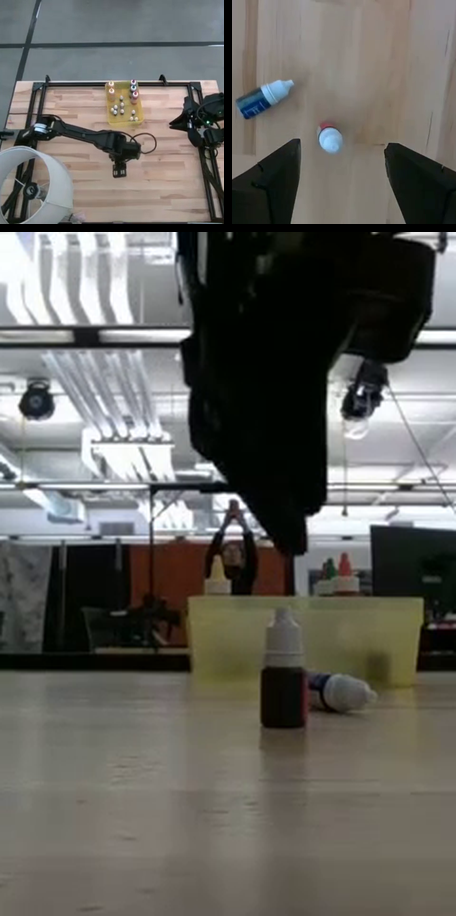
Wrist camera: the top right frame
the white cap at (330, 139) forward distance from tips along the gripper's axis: 4cm
